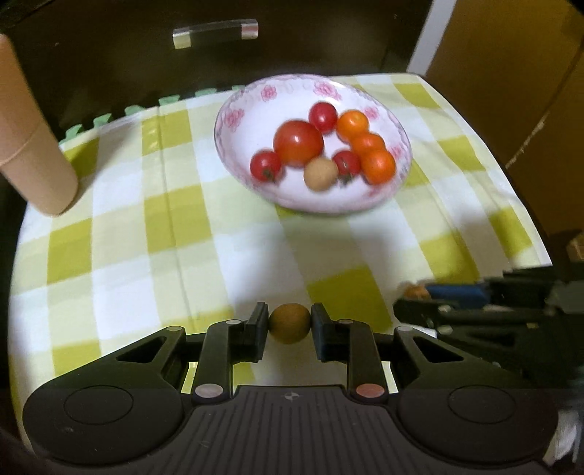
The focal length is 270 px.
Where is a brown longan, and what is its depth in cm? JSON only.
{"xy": [289, 322], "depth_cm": 14.2}
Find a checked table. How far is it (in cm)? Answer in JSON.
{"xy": [120, 234], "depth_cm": 20.4}
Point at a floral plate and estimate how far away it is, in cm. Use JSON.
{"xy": [234, 121], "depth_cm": 24.2}
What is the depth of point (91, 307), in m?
0.174
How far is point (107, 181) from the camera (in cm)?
22.4
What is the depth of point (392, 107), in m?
0.305
